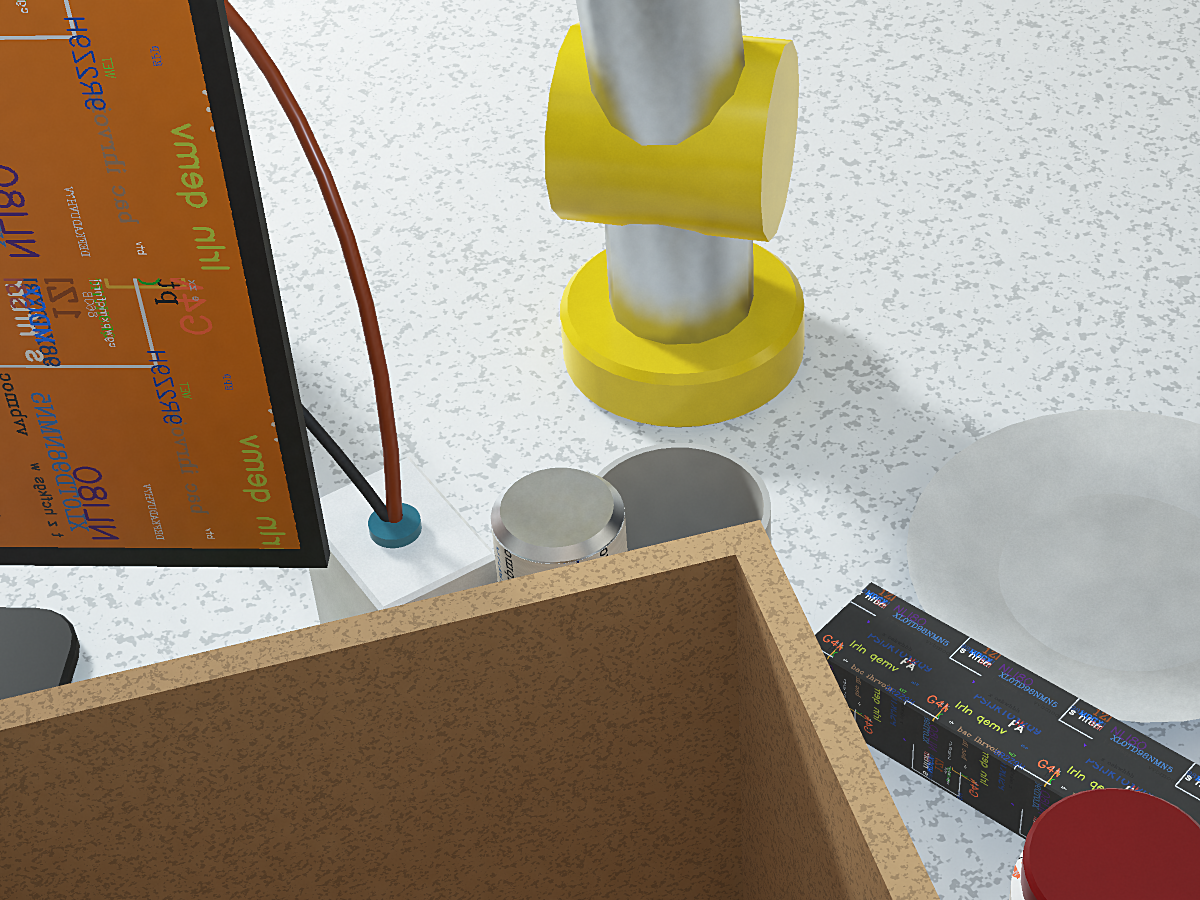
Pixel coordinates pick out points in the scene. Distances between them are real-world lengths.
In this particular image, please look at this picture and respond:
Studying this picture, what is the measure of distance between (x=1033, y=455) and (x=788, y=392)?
0.131m

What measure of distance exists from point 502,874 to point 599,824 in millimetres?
40

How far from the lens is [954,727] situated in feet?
3.050

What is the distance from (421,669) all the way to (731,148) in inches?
14.33

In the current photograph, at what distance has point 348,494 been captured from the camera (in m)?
0.966

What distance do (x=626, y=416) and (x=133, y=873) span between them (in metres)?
0.422

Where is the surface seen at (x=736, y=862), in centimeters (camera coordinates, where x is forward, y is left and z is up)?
(87.0, -5.2, -15.7)

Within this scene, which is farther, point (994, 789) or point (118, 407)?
point (994, 789)

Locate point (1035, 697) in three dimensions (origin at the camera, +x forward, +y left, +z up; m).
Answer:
(0.939, -0.178, -0.101)

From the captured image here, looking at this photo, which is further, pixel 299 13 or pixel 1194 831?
pixel 299 13

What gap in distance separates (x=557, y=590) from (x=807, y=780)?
102mm

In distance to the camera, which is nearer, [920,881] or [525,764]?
[920,881]

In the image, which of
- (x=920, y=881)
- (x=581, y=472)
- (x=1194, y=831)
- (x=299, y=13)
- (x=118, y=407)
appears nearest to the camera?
(x=920, y=881)

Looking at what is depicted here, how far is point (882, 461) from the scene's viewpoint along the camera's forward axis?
43.49 inches

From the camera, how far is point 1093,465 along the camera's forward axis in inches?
42.54

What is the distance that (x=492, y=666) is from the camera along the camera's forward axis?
76.1cm

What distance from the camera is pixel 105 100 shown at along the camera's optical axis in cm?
74.7

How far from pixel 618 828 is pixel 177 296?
24.9 centimetres

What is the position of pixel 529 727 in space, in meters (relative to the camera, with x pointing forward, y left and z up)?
(0.786, 0.024, -0.095)

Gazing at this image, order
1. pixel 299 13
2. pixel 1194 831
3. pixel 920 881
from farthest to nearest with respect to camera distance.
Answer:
pixel 299 13 > pixel 1194 831 > pixel 920 881

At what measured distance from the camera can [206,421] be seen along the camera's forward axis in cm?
84.2

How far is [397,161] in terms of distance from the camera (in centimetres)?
130.8

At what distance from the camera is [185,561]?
2.937ft
